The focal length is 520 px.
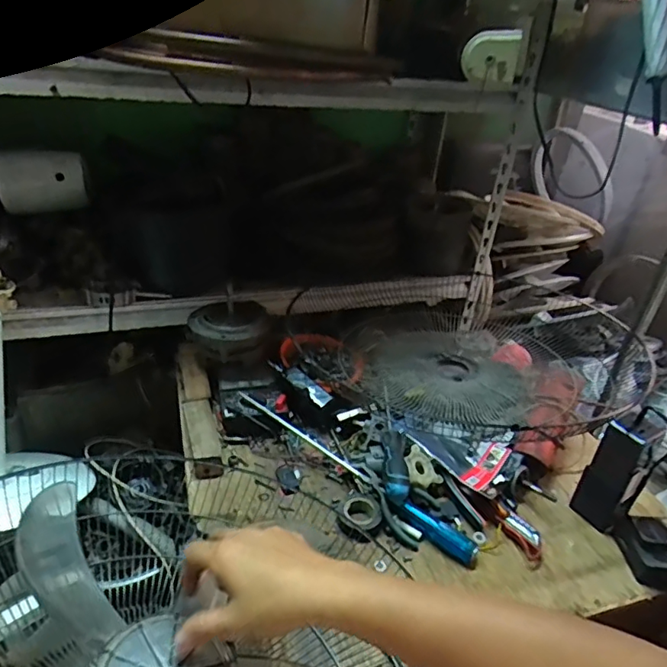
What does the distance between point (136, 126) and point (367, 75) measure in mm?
508

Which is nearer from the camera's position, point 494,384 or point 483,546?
point 483,546

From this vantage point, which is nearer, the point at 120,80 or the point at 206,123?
the point at 120,80

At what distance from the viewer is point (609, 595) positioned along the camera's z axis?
0.625m

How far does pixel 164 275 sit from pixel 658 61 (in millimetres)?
795

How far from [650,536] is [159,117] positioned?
106.1cm

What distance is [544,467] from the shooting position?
0.761 meters

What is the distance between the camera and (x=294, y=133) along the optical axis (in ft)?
3.924

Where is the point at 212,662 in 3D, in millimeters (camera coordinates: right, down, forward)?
(-93, 254, 404)

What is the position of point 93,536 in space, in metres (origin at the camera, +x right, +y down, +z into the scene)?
(-0.401, 0.339, 0.875)

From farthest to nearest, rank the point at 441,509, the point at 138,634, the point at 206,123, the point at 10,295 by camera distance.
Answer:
1. the point at 206,123
2. the point at 10,295
3. the point at 441,509
4. the point at 138,634

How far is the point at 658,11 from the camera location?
654 mm

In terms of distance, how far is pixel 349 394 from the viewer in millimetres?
820

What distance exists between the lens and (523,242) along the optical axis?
3.889 ft

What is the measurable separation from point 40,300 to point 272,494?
536mm

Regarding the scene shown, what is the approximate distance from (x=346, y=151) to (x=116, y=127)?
1.776 feet

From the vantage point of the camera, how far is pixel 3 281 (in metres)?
0.784

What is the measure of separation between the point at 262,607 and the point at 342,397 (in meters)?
0.472

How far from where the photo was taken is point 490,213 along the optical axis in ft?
3.577

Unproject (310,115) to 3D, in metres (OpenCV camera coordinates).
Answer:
(-0.054, -0.503, 1.209)

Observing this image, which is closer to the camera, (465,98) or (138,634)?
(138,634)

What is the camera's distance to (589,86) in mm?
914

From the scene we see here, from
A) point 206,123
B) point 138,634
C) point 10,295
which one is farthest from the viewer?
point 206,123
